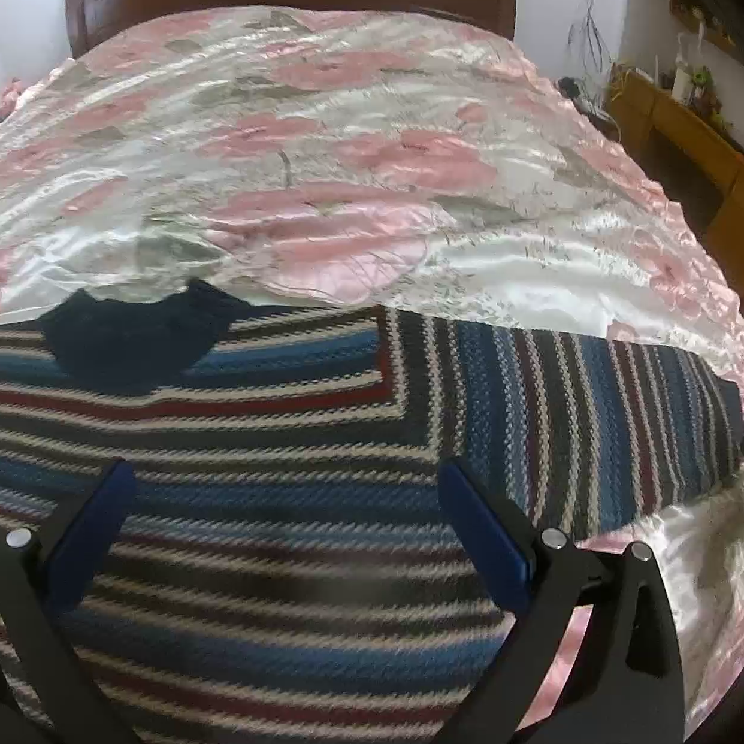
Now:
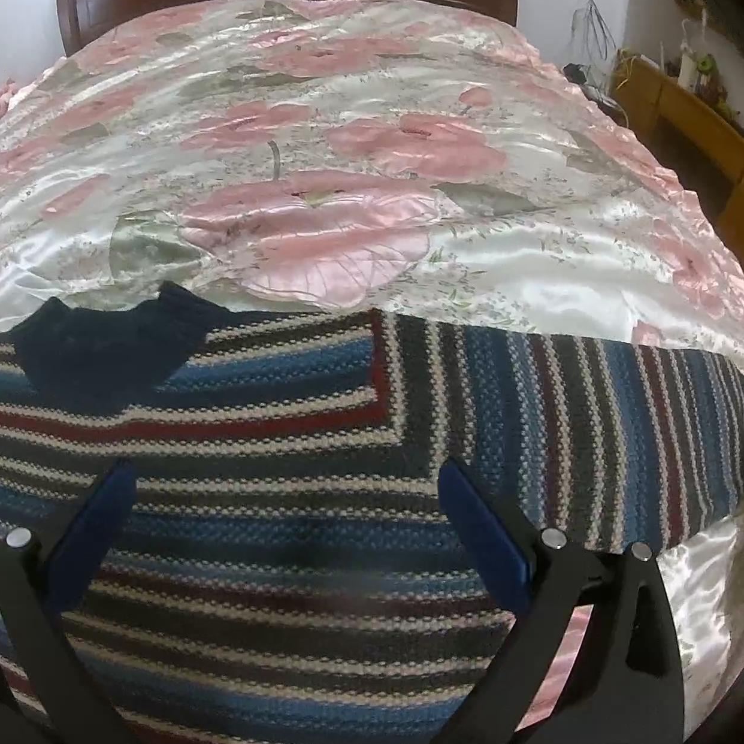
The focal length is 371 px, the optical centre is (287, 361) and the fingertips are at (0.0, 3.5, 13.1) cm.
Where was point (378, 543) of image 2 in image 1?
[385, 501]
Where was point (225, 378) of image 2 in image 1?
[248, 363]
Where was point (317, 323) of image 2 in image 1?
[329, 316]
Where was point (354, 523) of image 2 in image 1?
[365, 484]
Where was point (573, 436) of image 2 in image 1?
[551, 414]
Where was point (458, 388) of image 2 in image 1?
[451, 372]
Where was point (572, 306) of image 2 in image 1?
[552, 306]
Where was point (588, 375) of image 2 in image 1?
[564, 364]
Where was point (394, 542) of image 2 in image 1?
[399, 500]
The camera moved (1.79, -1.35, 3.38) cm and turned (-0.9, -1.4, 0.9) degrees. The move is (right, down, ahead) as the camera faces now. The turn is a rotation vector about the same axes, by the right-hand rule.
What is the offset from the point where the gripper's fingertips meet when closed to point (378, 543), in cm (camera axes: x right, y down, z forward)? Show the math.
Same point in image 1: (385, 501)
Lens distortion: too large to triangulate
Depth ~ 16.5 cm
Right of the camera ~ 4.5 cm
Down from the camera ~ 9.1 cm
Offset = (right, down, depth) - fingertips = (4.5, 9.1, 16.5) - (0.0, 3.5, 13.1) = (4.5, 5.6, 3.4) cm
If I closed now, would that point be between the fingertips? no
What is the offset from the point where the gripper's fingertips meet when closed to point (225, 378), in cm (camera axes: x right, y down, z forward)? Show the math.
Same point in image 1: (248, 363)
Lens distortion: small
Corrected for the turn = (248, 363) rotated by (0.9, 1.4, -0.9) degrees = (257, 358)
Shift in x = 257 - 225 = 32 px
Pixels from centre = 257 - 287 = -30 px
Depth = (focal length * move right - pixels from centre * move ahead) / shift = (371 * 1.79 - (-30) * 3.38) / 32 = (664.09 - (-101.4)) / 32 = 765.49 / 32 = 23.9 cm
Right of the camera = (x - centre x) * depth / focal length = (225 - 287) * 23.9 / 371 = -4.0 cm
Down from the camera = (y - centre y) * depth / focal length = (378 - 361) * 23.9 / 371 = 1.1 cm
Offset = (right, down, depth) - fingertips = (-4.0, 1.1, 23.9) - (0.0, 3.5, 13.1) = (-4.0, -2.4, 10.8) cm
If I closed now, would that point be between the fingertips? no
